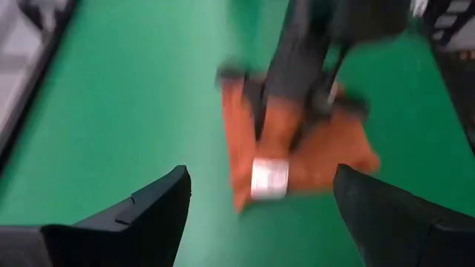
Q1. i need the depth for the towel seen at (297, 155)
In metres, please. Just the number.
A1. 0.323

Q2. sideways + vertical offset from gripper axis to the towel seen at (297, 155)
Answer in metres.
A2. 0.068 right, then 0.080 down

